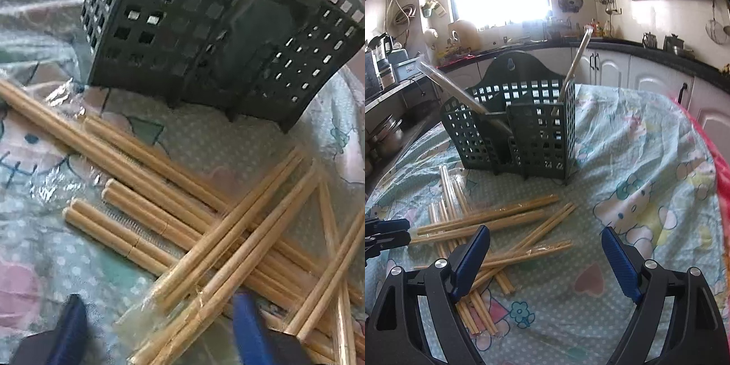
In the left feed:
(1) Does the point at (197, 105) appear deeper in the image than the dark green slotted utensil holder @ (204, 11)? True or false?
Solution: True.
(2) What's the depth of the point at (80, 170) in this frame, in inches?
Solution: 6.5 inches.
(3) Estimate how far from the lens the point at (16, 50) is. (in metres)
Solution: 0.196 metres.
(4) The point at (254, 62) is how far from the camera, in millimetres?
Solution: 235 millimetres.
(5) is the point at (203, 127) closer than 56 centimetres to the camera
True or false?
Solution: True.
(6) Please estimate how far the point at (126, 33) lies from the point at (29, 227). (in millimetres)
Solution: 114 millimetres.
